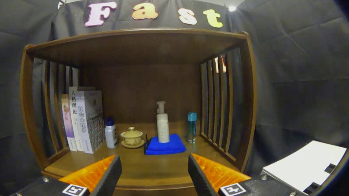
- Compared with the top shelf at (141, 41), is the white pump bottle at (162, 123) closer to the camera? (Y/N)
- N
- Does the saucer at (135, 146) or point (151, 172) sit farther from the camera?
- The saucer at (135, 146)
- Looking at this photo, what's the depth of the folded blue cloth at (165, 146)?
- 46.9 centimetres
